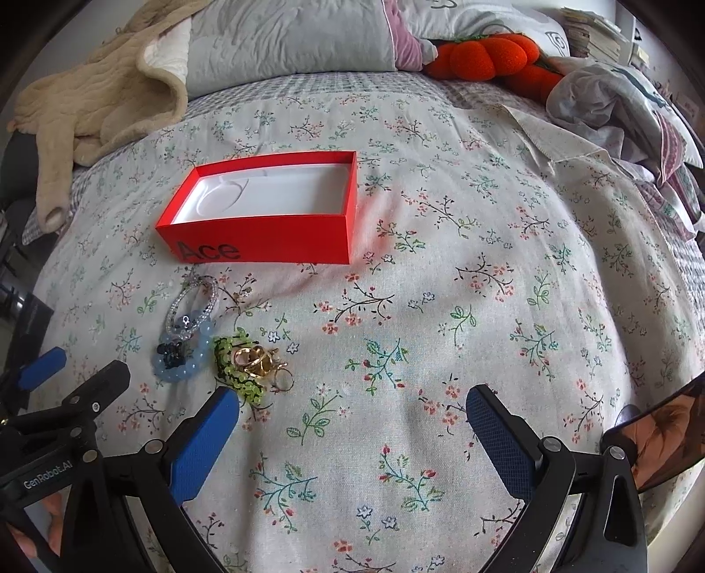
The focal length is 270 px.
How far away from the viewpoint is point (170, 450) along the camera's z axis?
6.0 centimetres

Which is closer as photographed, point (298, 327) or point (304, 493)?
point (304, 493)

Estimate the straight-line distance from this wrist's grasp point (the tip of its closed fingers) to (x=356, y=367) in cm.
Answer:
5.5

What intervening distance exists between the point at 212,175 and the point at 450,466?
33.8 cm

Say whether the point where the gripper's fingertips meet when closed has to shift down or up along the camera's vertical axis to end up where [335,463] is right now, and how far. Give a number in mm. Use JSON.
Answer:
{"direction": "down", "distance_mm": 58}

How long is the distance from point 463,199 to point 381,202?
93 millimetres

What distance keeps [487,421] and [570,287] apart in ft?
0.675

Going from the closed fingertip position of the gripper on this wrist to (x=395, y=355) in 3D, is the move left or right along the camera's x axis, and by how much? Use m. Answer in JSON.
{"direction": "right", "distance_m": 0.028}

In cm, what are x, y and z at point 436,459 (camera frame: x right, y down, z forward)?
(5.3, 9.5, 14.9)

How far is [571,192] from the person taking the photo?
0.275 meters

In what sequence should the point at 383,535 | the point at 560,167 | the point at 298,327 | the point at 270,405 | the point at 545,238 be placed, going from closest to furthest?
the point at 383,535 → the point at 270,405 → the point at 298,327 → the point at 545,238 → the point at 560,167

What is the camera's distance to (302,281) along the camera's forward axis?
0.721ft

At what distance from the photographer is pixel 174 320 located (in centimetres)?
21.4

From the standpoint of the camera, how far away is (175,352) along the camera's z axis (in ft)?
0.627

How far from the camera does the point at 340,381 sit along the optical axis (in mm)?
181

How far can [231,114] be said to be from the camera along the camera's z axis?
1.173 ft

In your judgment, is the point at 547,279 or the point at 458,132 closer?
the point at 547,279

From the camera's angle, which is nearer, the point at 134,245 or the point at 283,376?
the point at 283,376

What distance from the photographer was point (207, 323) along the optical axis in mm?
195

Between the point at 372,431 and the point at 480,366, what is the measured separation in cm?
9.1

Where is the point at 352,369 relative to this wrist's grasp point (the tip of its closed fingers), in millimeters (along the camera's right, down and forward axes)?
(-2, 4, 55)

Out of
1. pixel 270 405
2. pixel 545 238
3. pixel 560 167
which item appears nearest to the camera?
pixel 270 405

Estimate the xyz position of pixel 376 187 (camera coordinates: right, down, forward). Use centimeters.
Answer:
(2.4, -13.0, 26.9)

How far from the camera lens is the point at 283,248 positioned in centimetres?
21.4

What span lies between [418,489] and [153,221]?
1.358 feet

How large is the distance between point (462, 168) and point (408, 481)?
1.103ft

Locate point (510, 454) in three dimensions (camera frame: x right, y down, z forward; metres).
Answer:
(0.050, 0.046, 0.067)
